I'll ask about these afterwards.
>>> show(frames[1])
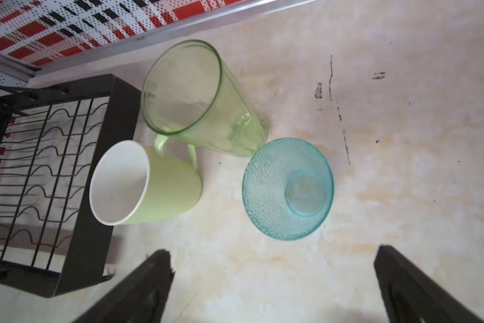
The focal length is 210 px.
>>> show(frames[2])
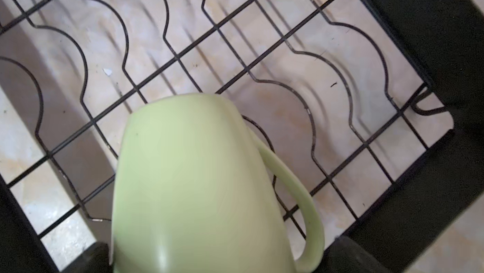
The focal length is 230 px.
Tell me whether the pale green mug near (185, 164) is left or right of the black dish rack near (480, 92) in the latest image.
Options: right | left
left
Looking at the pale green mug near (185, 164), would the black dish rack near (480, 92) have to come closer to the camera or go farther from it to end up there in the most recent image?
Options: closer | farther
closer
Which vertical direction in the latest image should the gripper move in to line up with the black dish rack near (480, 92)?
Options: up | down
up
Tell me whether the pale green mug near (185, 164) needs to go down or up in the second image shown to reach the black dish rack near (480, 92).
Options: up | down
up
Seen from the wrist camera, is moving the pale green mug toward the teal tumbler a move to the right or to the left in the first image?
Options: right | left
right
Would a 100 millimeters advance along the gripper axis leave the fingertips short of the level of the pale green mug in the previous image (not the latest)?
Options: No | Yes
Yes
